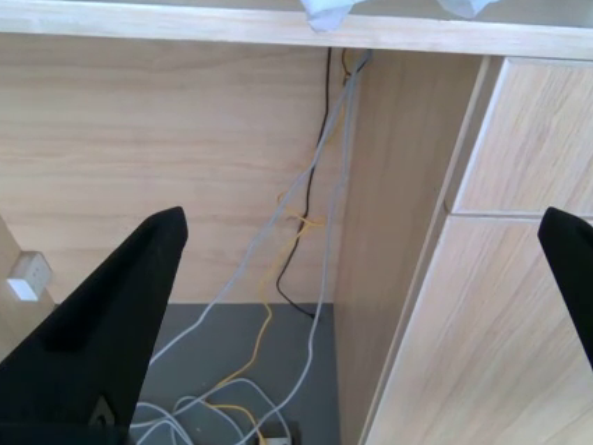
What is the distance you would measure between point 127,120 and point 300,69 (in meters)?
0.304

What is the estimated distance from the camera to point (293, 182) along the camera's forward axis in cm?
88.2

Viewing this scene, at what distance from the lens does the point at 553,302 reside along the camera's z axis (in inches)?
16.87

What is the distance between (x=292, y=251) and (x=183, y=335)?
335 mm

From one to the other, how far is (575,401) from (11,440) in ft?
2.219

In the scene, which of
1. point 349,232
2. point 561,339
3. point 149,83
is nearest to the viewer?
point 561,339

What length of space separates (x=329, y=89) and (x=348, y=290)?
363 millimetres

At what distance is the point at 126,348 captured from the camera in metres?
0.093

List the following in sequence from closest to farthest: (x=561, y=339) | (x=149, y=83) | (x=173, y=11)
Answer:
(x=173, y=11) → (x=561, y=339) → (x=149, y=83)

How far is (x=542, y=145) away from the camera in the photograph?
31.8 cm

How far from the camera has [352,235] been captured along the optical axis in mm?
807

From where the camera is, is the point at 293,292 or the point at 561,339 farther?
the point at 293,292

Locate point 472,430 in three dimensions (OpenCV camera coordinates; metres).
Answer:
(0.248, 0.296, 0.622)

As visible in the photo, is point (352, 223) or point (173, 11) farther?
point (352, 223)

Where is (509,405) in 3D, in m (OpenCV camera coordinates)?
(0.278, 0.240, 0.571)

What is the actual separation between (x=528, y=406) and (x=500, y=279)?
0.281 meters

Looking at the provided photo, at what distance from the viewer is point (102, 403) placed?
0.084 m

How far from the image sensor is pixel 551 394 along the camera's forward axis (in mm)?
552

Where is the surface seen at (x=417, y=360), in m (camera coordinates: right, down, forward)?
(0.132, 0.153, 0.491)

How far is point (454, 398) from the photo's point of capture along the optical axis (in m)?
0.552

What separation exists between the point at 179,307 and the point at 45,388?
1.123m

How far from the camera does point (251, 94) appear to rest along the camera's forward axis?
0.756 meters

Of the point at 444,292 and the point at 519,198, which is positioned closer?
the point at 519,198
